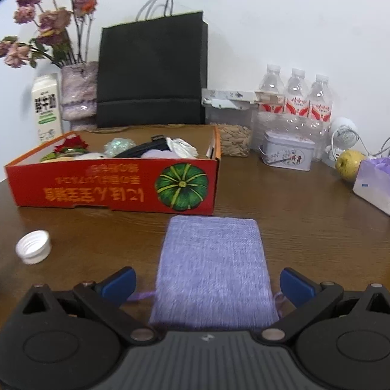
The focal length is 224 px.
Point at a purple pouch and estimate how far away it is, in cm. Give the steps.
Position in the image: (212, 267)
Endpoints: (157, 270), (268, 274)
Apparent span = √((268 - 157)² + (274 - 270)²) = 111 px
Actual span ≈ 9.3 cm
Depth = focal length · actual span / apparent span = 224 · 9.3 / 111 = 18.8 cm
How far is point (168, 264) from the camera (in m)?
0.18
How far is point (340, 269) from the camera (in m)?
0.19
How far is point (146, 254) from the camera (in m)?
0.20
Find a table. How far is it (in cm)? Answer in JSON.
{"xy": [313, 237], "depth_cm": 23.7}
